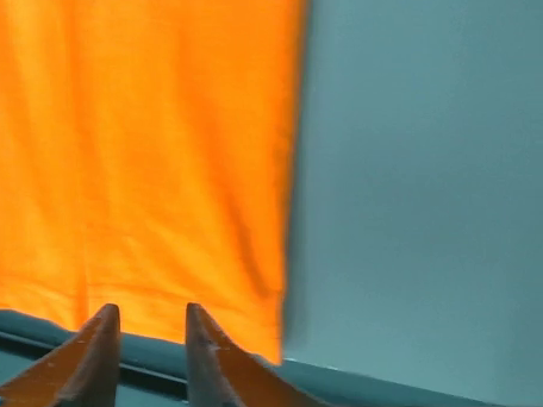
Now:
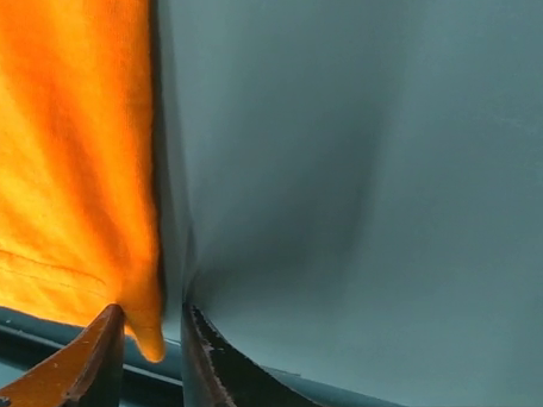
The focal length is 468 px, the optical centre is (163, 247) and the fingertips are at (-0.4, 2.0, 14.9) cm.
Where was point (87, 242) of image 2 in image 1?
[236, 282]
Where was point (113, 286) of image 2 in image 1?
[252, 312]
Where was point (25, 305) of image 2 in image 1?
[177, 331]
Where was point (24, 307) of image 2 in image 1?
[176, 333]
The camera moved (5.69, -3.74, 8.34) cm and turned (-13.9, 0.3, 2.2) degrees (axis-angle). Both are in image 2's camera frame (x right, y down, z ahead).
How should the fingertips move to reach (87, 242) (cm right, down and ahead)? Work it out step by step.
Match in image 1: (236, 282)
Lens distortion: small
With the camera's turn undone = (236, 282) rotated by (13.9, -0.3, -2.2) degrees = (233, 165)
Shift in x = 233 − 87 = 146 px
Pixels from centre = 233 − 163 = 70 px
Depth = (focal length × move right − pixels from centre × move ahead) / shift = (468 × 5.69 − 70 × 8.34) / 146 = (2662.92 − 583.8) / 146 = 2079.12 / 146 = 14.2 cm
Right of the camera = (x − centre x) × depth / focal length = (87 − 163) × 14.2 / 468 = -2.3 cm
Down from the camera = (y − centre y) × depth / focal length = (242 − 247) × 14.2 / 468 = -0.2 cm
Offset = (right, down, depth) − fingertips = (-2.3, -0.2, 14.2) − (-0.4, 2.0, 14.9) = (-1.9, -2.2, -0.7) cm
Between the fingers? no
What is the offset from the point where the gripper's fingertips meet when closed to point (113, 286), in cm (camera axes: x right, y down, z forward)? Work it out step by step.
Match in image 1: (252, 312)
Lens distortion: small
With the camera's turn undone = (252, 312) rotated by (13.9, -0.3, -2.2) degrees = (249, 194)
Shift in x = 249 − 113 = 136 px
Pixels from centre = 249 − 163 = 86 px
Depth = (focal length × move right − pixels from centre × move ahead) / shift = (468 × 5.69 − 86 × 8.34) / 136 = (2662.92 − 717.24) / 136 = 1945.68 / 136 = 14.3 cm
Right of the camera = (x − centre x) × depth / focal length = (113 − 163) × 14.3 / 468 = -1.5 cm
Down from the camera = (y − centre y) × depth / focal length = (286 − 247) × 14.3 / 468 = 1.2 cm
Offset = (right, down, depth) − fingertips = (-1.5, 1.2, 14.3) − (-0.4, 2.0, 14.9) = (-1.1, -0.8, -0.6) cm
Between the fingers? yes
